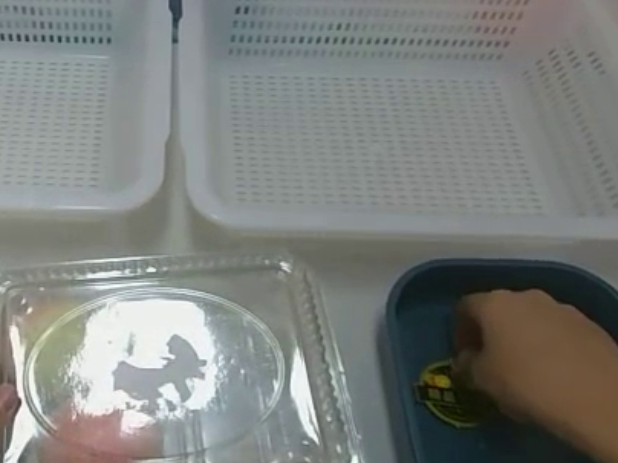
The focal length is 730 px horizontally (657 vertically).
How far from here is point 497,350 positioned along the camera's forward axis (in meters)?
0.477

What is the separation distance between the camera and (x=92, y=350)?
0.437 m

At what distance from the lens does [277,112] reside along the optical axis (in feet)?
2.155

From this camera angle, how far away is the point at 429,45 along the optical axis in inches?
27.76

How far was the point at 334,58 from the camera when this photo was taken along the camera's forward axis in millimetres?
687

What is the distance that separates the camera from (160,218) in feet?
1.922

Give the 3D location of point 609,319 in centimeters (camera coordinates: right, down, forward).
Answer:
(18.6, 5.8, 55.2)

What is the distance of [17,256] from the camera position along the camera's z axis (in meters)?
0.549

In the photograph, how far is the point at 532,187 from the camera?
0.671 m

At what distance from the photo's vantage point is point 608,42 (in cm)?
64.0

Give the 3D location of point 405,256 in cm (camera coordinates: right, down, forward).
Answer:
(7.0, 1.9, 60.9)
